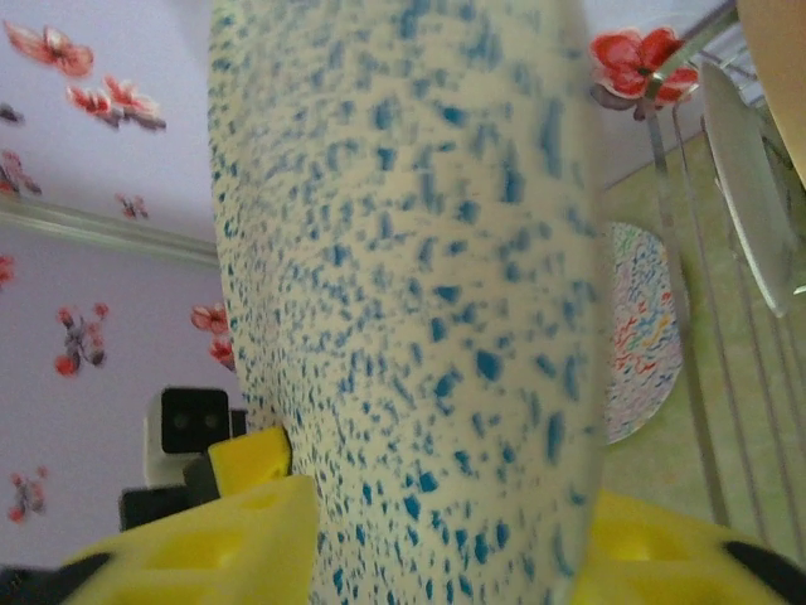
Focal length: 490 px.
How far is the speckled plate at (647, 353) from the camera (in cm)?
50.3
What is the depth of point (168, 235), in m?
0.78
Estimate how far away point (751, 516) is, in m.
0.38
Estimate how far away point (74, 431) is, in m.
0.69
